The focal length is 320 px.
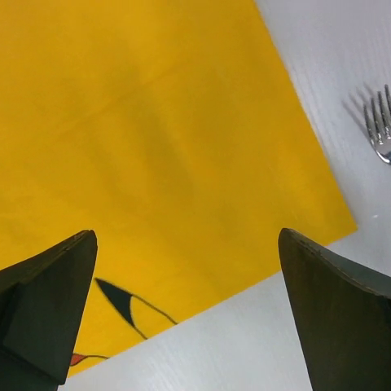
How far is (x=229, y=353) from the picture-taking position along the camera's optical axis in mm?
311

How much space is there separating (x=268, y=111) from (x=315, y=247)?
0.486ft

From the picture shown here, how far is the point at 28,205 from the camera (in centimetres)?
25.4

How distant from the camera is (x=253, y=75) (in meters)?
0.232

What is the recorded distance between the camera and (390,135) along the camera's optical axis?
250 mm

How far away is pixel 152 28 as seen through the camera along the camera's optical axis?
219 millimetres

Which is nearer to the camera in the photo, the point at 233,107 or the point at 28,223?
the point at 233,107

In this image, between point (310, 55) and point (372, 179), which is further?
point (372, 179)

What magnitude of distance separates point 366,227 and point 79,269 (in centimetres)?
24.2

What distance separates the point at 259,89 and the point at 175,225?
0.125 meters

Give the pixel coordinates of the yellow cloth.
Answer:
(124,122)

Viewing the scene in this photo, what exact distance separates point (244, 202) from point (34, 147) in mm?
171

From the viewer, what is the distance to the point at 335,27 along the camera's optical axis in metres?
0.224

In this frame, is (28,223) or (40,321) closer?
(40,321)

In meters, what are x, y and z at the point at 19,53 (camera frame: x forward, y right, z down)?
(0.220, -0.125, -0.101)

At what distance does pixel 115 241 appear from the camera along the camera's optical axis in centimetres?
26.7

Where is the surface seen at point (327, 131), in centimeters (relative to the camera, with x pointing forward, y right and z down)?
(24.6, 10.1, -5.0)

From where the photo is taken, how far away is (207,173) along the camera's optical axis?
253mm
